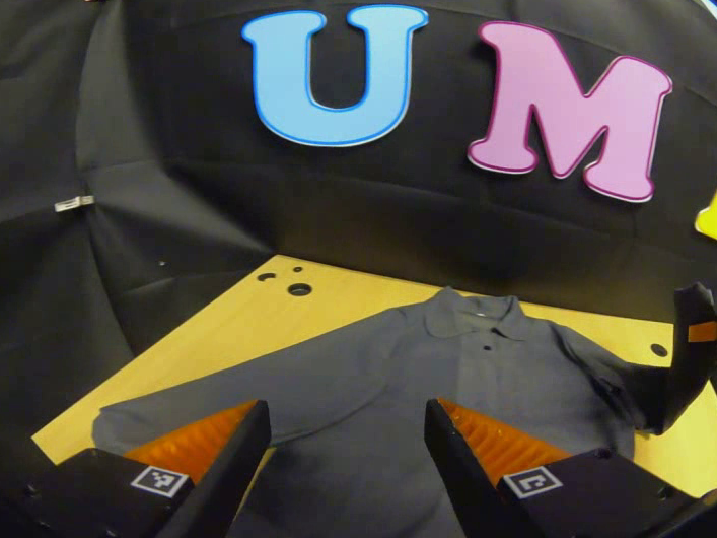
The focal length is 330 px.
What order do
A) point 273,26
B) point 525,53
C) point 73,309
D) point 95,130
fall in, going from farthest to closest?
point 73,309, point 95,130, point 273,26, point 525,53

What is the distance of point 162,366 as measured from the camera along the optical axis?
43.9 centimetres

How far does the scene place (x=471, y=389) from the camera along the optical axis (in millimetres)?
445

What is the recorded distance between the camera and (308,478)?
0.30 meters

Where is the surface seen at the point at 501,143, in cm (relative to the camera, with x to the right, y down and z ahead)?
(23.8, -23.2, 46.2)

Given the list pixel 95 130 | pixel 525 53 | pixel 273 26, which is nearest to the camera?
pixel 525 53

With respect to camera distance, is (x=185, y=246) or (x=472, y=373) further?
(x=185, y=246)

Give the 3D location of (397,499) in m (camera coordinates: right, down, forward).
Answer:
(0.046, 0.294, 0.275)

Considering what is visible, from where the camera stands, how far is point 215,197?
72.4 cm

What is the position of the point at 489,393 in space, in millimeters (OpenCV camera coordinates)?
(200, 215, 433)

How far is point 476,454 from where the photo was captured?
0.322 ft

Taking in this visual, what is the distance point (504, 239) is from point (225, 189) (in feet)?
2.06

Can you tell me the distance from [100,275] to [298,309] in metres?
0.55

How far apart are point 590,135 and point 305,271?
69.7 cm

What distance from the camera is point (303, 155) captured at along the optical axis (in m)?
0.59

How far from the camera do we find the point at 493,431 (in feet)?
0.37

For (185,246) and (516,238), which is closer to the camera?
(516,238)

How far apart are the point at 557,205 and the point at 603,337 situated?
0.35m

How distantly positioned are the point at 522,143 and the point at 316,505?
2.097 ft

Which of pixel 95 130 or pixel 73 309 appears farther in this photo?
pixel 73 309

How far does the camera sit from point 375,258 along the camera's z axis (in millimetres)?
735

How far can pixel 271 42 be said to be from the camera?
443 millimetres

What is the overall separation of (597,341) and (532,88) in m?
0.57
